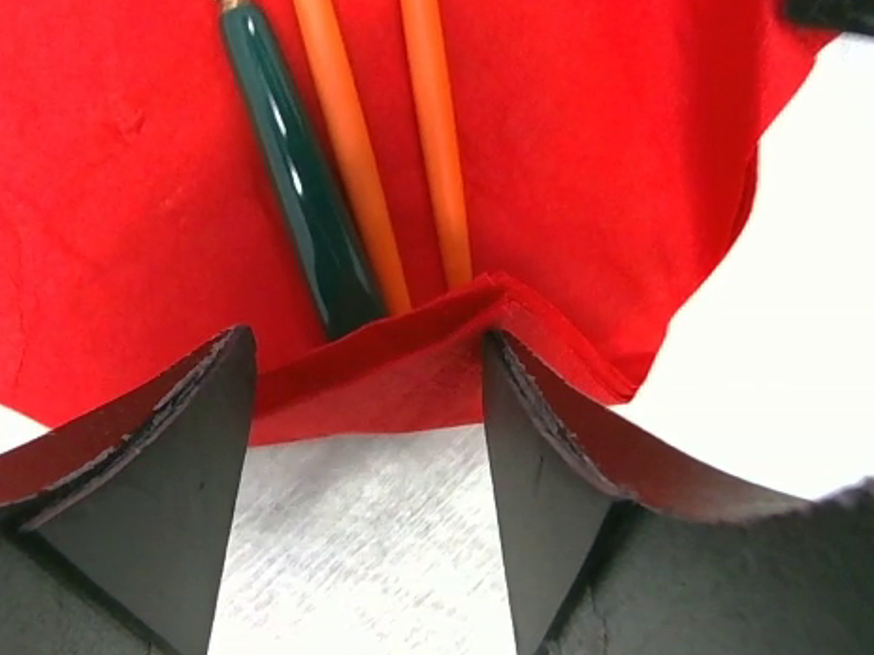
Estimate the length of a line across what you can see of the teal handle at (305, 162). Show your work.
True size ~ 1.2 cm
Endpoints: (272, 175), (323, 156)
Size in pixels = sqrt((323 - 272)**2 + (175 - 156)**2) = 54 px
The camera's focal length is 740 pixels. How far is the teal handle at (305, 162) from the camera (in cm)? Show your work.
Depth = focal length * true size / size in pixels = 740 * 1.2 / 54 = 16.4 cm
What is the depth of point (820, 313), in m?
0.201
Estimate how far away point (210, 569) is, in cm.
11.4
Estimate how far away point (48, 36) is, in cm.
15.3
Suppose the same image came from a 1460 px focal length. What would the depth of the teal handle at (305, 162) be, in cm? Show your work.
Depth = focal length * true size / size in pixels = 1460 * 1.2 / 54 = 32.4 cm
